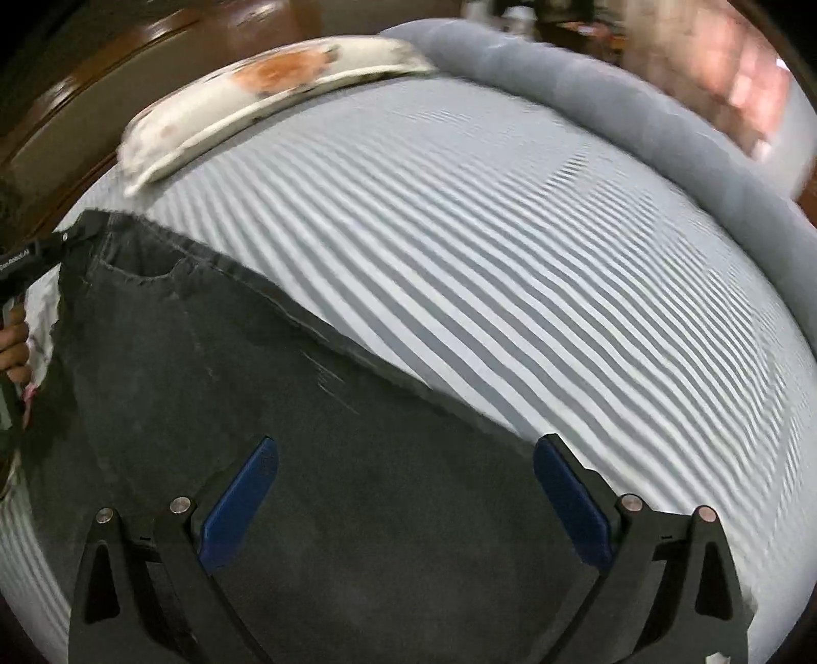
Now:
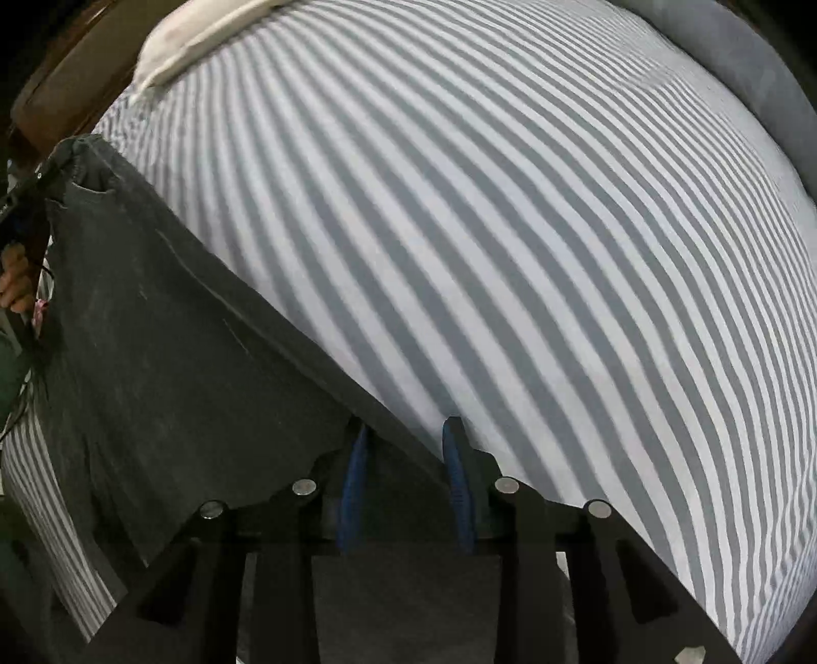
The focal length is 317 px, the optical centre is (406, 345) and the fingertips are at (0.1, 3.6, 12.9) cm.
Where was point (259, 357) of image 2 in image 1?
[367, 412]
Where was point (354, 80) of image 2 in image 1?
[365, 198]
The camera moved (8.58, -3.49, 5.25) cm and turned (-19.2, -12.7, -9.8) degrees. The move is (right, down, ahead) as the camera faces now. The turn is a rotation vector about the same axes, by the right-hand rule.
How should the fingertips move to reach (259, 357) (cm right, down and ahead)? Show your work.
Match in image 1: (367, 412)
Lens distortion: small
Without the rotation = (367, 412) rotated by (19.2, 12.7, 9.8) degrees = (436, 303)
Disparity in x = 436 − 259 = 177 px
Pixels from centre = 436 − 406 = 30 px
Depth = (focal length × move right − pixels from centre × move ahead) / disparity = (317 × 8.58 − 30 × 5.25) / 177 = (2719.86 − 157.5) / 177 = 2562.36 / 177 = 14.5 cm
Right of the camera ≈ -7.3 cm
Down from the camera ≈ 0.6 cm
From the fingertips = (right, down, depth) − fingertips = (-7.3, 0.6, 14.5) − (0.1, 3.6, 12.9) = (-7.4, -3.0, 1.6) cm
Is that point where the fingertips would close? no
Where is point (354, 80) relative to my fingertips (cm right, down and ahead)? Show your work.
Match in image 1: (365, 198)
Lens distortion: too large to triangulate
Depth ≈ 16.1 cm
Right of the camera ≈ -3.6 cm
Down from the camera ≈ -18.6 cm
From the fingertips = (right, down, depth) − fingertips = (-3.6, -18.6, 16.1) − (0.1, 3.6, 12.9) = (-3.7, -22.2, 3.2) cm
Is that point where the fingertips would close? no
